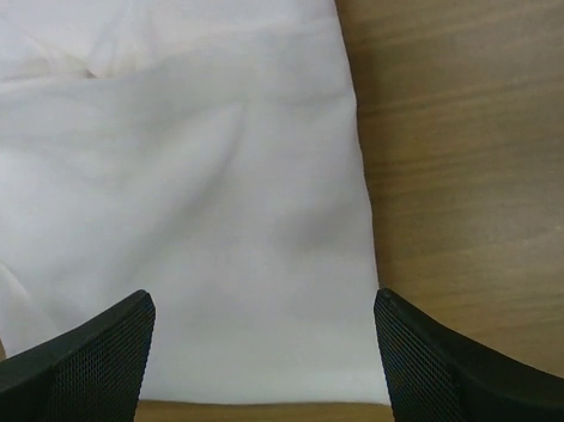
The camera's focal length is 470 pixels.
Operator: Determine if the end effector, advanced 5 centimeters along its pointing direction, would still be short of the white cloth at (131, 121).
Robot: yep
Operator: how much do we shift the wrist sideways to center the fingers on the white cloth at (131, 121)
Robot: left: 6 centimeters
